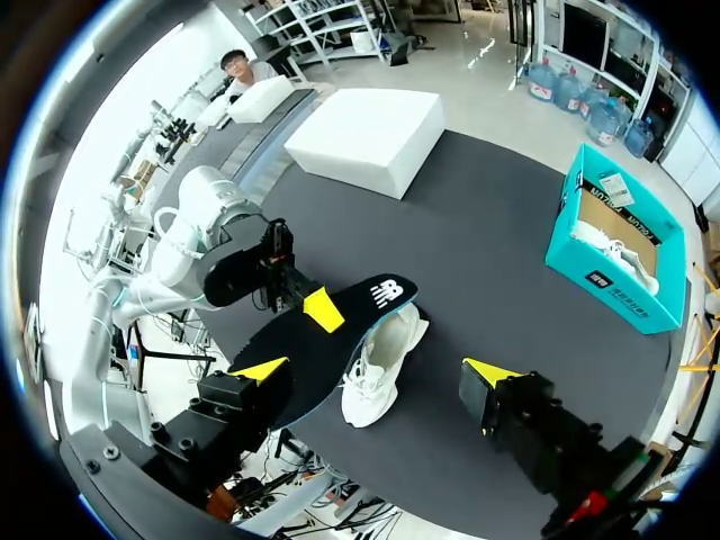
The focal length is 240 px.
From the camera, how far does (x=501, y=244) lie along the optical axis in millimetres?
484

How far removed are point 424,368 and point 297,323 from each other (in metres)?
0.340

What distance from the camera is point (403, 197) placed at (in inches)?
23.15

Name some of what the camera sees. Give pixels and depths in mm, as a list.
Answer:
- insole [377, 298]: 266 mm

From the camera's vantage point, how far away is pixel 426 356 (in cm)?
47.1

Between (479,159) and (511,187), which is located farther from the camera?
(479,159)

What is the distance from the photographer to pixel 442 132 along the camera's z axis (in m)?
0.612

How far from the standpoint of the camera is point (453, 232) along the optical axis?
524mm

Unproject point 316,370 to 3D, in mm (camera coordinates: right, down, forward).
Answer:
(-50, 78, 183)

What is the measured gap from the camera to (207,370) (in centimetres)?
158.0

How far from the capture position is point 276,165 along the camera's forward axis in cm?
79.8

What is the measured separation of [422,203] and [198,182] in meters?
0.496

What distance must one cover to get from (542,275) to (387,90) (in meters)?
0.659

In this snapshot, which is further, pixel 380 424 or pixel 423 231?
pixel 423 231

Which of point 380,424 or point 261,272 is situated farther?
point 380,424

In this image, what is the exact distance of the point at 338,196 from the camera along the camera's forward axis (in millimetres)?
653

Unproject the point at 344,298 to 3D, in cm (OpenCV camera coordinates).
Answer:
(-3.5, 2.3, 25.5)

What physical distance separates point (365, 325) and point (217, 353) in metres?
2.033
